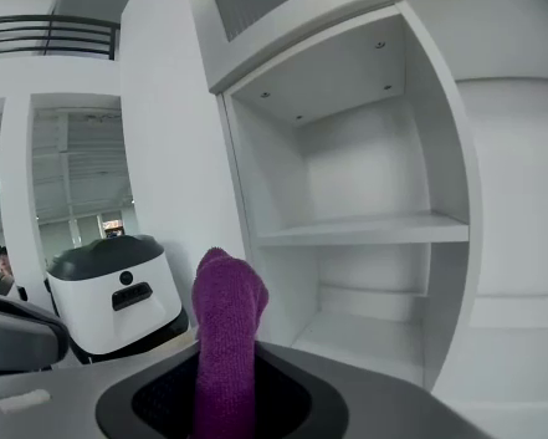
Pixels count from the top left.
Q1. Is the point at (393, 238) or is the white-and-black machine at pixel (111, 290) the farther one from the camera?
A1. the white-and-black machine at pixel (111, 290)

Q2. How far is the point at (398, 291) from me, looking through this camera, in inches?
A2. about 15.3 in

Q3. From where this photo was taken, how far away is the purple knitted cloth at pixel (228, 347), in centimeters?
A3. about 6.5 cm

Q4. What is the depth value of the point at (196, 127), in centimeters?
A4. about 67.5 cm

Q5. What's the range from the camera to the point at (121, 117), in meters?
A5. about 1.648 m

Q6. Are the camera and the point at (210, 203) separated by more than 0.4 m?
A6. yes

